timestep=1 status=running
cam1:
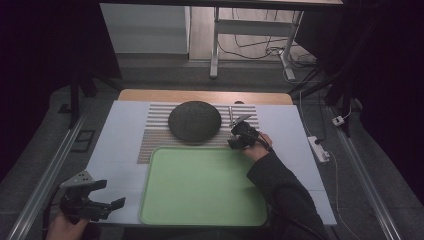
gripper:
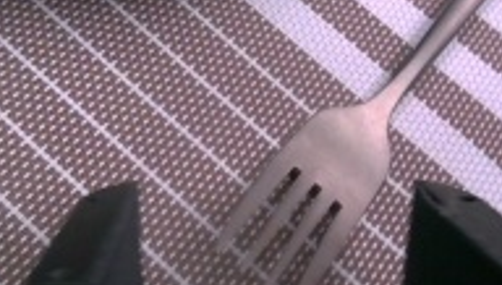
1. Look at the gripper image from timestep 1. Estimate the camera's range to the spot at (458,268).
Roughly 8.1 centimetres.
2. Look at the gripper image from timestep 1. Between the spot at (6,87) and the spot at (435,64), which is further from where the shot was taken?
That's the spot at (435,64).
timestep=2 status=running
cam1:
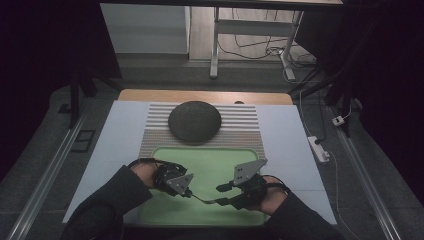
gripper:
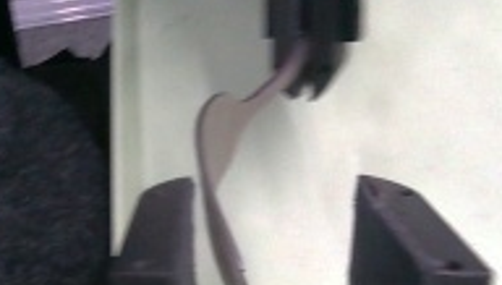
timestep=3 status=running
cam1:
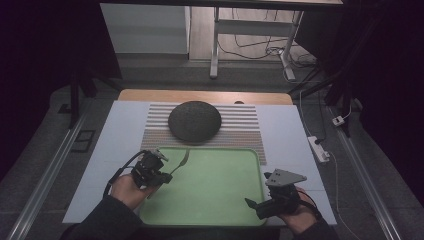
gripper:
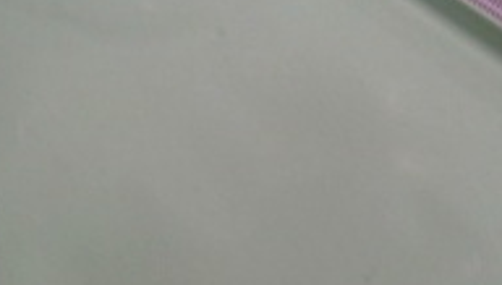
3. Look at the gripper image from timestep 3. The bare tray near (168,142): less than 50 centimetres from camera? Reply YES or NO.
YES
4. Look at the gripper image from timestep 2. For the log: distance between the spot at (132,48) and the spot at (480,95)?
~15.8 centimetres
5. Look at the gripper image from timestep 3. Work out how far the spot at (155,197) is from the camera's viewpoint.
Roughly 20.6 centimetres.
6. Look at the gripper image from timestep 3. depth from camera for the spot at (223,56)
Approximately 25.1 centimetres.
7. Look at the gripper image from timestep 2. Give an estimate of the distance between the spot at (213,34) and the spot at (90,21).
The distance is about 127.9 centimetres.
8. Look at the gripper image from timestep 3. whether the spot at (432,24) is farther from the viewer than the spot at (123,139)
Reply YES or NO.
YES
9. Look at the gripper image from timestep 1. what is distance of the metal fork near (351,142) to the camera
Depth: 13.1 centimetres.
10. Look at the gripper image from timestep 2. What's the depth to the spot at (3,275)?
Close to 19.2 centimetres.
